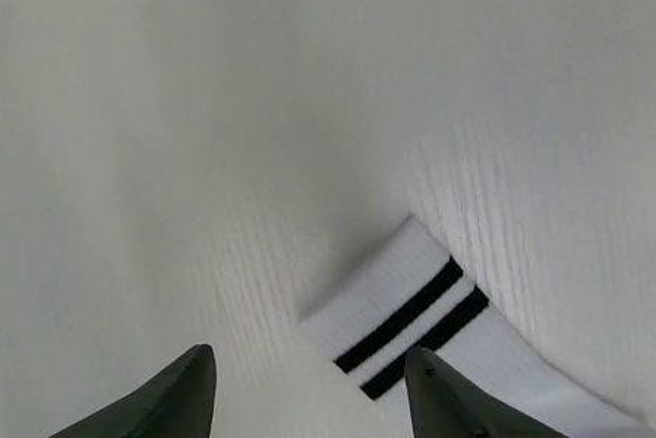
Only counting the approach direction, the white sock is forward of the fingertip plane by 8.7 cm.
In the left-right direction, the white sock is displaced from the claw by 4.2 cm right.
